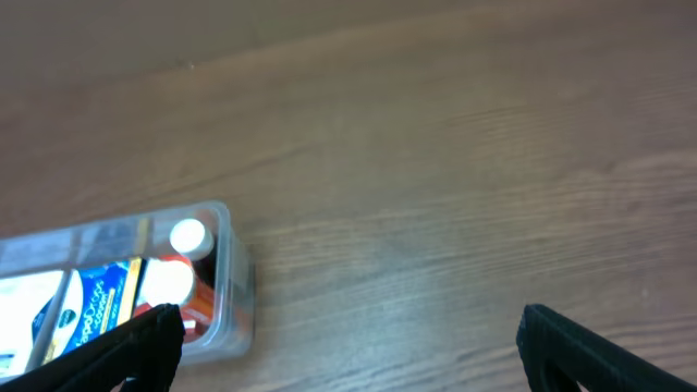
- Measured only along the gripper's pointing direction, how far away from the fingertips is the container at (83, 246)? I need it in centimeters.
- Close to 23.6 cm.
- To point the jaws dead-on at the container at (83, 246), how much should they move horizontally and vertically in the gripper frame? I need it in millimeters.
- The gripper should go 275 mm to the left and 130 mm down.
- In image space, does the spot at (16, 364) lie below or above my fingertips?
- The spot at (16, 364) appears below the fingertips in the photo.
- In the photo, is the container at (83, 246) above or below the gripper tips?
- The container at (83, 246) appears above the gripper tips in the photo.
